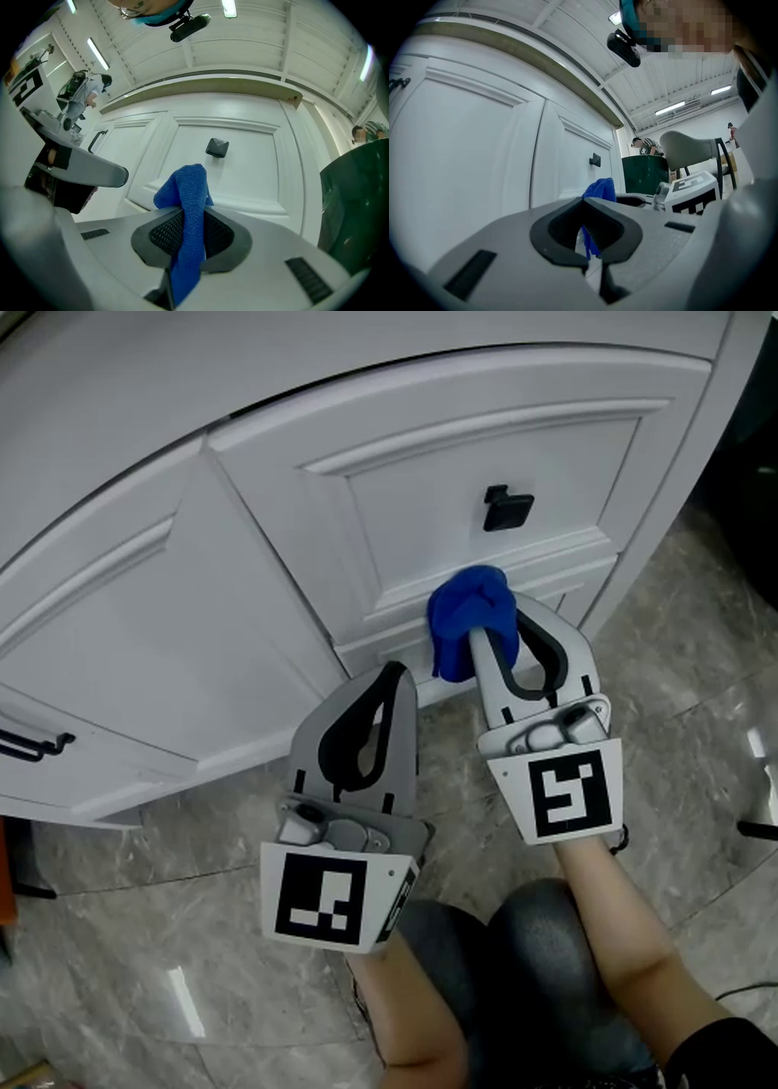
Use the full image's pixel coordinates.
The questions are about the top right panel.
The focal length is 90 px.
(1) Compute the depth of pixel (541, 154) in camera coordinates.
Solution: 0.135m
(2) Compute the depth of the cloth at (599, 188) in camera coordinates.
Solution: 0.152m
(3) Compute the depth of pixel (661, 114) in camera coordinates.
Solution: 2.964m
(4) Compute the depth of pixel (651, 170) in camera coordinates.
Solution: 0.644m
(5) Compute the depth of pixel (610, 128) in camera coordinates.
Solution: 0.371m
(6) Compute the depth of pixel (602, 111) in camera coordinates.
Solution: 0.333m
